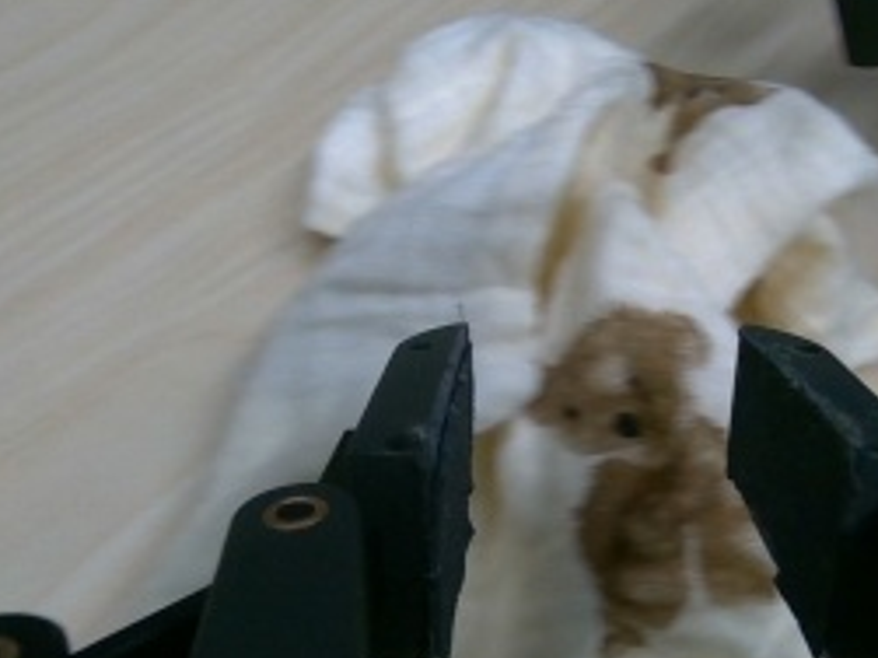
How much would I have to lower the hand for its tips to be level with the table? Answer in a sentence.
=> I'd estimate 58mm.
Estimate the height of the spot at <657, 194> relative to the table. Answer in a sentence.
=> It's 40mm up.
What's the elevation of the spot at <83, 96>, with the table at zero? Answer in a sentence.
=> Its height is 0mm.
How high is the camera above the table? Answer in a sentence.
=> The camera is at 156mm.
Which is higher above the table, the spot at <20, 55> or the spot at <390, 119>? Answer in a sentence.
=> It's the spot at <390, 119>.
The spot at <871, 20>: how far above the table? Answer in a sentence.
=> It's 56mm up.
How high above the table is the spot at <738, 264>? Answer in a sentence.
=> It's 34mm up.
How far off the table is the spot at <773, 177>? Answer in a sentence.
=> Its height is 44mm.
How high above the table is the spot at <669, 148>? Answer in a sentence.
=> Its height is 42mm.
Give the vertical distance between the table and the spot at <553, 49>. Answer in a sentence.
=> It's 33mm up.
